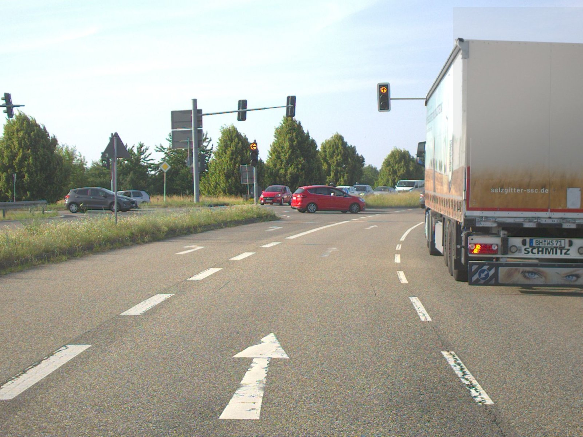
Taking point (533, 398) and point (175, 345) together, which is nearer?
point (533, 398)

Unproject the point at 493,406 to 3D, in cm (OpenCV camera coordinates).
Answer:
(146, 135, 904)

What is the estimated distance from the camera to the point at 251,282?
67.5 feet

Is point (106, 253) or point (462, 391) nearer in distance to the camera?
point (462, 391)

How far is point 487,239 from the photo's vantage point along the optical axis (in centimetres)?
1858

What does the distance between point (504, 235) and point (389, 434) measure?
40.7 feet

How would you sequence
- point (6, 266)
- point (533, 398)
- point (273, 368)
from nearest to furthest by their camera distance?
point (533, 398)
point (273, 368)
point (6, 266)

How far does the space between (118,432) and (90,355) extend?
3.59m

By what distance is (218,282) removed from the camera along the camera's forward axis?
2052 cm

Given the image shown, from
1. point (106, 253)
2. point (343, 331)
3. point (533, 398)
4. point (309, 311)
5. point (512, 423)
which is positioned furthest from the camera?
point (106, 253)

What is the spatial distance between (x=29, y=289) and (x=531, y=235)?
340 inches

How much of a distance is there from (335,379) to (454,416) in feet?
6.49

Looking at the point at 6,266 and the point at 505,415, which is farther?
the point at 6,266

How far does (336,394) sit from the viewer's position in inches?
374

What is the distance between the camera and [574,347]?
12.7m

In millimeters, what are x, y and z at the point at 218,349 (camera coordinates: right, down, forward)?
(-698, 1246, 11908)

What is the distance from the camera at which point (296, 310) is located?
16.0 metres

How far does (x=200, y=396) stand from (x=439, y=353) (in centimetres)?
327

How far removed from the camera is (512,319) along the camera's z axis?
15.4m

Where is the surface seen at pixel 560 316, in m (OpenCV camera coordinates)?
(3.37, 1.22, 15.65)

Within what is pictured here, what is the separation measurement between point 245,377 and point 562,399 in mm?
2552

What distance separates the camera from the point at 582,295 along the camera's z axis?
18726 mm

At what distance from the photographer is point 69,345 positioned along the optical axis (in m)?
12.1
